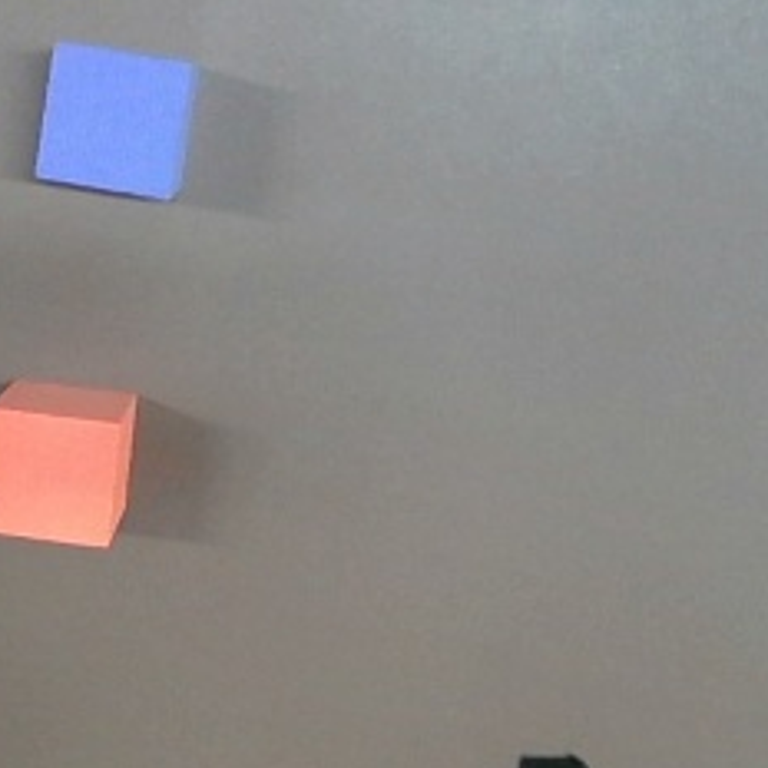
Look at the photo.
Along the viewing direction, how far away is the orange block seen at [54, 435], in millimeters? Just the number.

589

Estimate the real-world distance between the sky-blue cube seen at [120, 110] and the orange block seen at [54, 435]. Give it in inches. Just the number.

5.9

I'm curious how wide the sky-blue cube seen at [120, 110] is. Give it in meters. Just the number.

0.064

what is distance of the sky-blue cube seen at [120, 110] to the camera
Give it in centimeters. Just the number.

56.1

